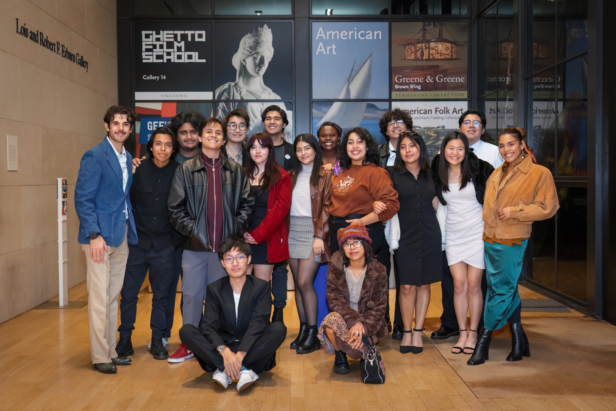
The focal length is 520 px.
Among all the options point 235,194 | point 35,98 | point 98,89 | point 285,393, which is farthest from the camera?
point 98,89

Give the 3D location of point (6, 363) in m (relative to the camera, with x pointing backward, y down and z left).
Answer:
(-3.84, 1.17, 2.23)

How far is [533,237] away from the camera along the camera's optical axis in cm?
672

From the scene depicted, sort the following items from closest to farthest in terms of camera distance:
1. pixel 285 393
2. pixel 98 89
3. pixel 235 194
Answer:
pixel 285 393 < pixel 235 194 < pixel 98 89

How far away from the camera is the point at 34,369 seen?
369 centimetres

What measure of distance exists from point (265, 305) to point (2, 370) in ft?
6.41

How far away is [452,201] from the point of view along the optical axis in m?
3.99

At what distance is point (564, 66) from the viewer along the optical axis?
584 centimetres

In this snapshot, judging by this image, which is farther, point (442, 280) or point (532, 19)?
point (532, 19)

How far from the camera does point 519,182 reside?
3.71m

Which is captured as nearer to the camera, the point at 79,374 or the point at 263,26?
the point at 79,374

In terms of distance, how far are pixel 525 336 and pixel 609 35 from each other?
10.0 feet

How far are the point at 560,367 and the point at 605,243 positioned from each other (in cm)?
187

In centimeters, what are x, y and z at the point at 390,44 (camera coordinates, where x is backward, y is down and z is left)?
(-841, -260, -133)

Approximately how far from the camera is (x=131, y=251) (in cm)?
396

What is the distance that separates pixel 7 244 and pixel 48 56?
90.2 inches

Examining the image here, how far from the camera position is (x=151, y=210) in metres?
3.92

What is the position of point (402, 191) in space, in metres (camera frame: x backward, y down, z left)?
(-4.01, -0.11, -0.73)

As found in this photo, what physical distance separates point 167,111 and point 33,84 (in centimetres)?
282

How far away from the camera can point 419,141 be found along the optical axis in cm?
398

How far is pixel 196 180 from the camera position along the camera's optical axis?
150 inches

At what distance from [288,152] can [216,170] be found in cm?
87

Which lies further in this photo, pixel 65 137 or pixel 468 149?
pixel 65 137
